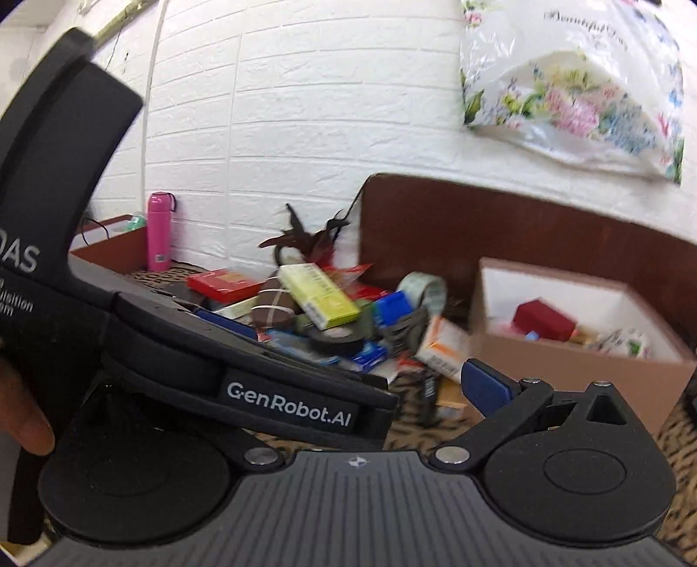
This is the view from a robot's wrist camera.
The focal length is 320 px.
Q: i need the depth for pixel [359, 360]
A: 40 cm
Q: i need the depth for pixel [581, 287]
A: 46 cm
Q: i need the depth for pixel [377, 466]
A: 6 cm
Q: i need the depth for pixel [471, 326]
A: 48 cm
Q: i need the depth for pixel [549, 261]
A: 48 cm
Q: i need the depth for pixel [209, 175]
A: 66 cm
